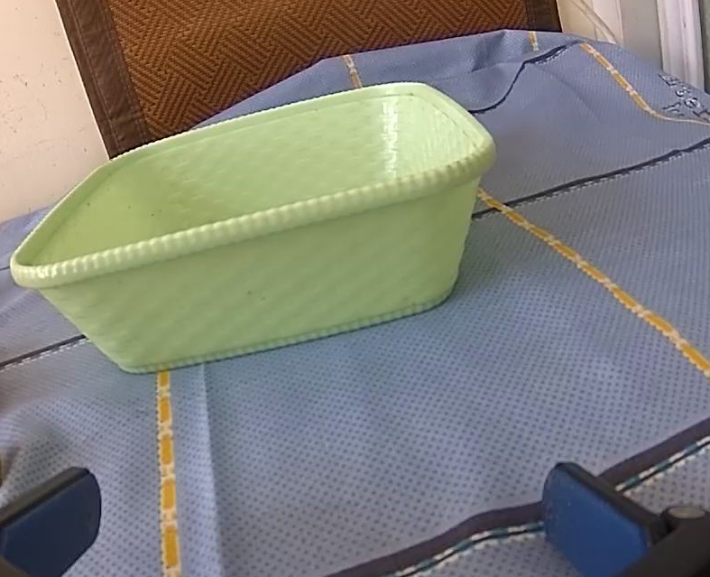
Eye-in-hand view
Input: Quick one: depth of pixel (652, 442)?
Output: 15.8 centimeters
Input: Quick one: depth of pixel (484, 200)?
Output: 30.8 centimeters
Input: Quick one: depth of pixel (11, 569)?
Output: 7.0 centimeters
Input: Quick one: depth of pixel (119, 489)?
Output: 18.2 centimeters
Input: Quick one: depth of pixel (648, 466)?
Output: 15.1 centimeters
